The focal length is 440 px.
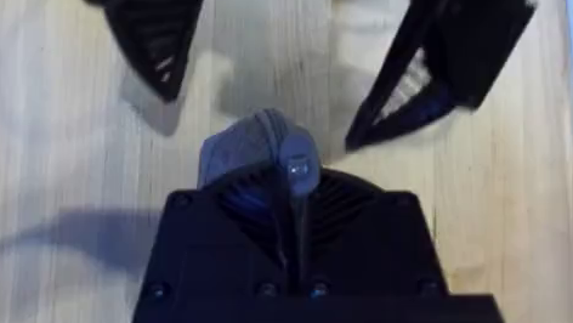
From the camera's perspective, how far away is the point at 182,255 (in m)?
0.139

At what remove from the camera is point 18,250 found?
28.0 cm

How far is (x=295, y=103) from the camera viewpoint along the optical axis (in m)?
0.332

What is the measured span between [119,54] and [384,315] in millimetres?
258

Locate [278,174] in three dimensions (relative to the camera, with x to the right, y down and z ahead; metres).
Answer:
(-0.003, 0.005, 0.185)

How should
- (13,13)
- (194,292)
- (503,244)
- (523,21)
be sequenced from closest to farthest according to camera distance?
(194,292), (523,21), (13,13), (503,244)

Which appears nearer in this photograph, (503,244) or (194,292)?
(194,292)

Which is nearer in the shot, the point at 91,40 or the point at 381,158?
the point at 91,40

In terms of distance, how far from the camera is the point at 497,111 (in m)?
0.383

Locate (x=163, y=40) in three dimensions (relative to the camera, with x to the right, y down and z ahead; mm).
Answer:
(-53, -52, 188)

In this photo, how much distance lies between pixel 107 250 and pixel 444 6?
0.247 metres

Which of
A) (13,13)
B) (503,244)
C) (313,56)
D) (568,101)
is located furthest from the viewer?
(568,101)

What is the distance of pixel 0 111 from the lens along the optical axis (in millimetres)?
279

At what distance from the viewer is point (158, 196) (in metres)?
0.303

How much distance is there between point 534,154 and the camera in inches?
15.45

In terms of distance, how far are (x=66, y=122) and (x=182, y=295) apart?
20.9cm

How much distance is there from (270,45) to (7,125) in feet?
0.597

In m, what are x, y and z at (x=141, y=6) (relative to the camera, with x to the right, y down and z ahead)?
(-0.057, -0.061, 0.171)

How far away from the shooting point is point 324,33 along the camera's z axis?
1.117 feet

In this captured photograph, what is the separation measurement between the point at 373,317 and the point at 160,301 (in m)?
0.057

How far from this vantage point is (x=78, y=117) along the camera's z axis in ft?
0.955

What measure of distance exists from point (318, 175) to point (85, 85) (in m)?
0.189

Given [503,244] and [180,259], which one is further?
[503,244]
